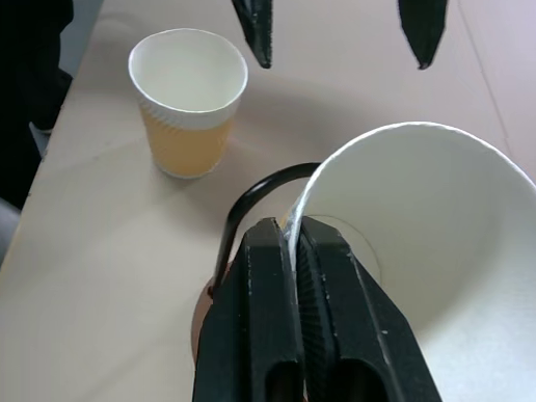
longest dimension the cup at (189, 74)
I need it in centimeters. Roughly 9.6 centimeters.
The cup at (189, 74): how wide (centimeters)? My estimate is 6.6 centimeters.
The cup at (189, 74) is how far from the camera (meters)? 0.268 meters or so.
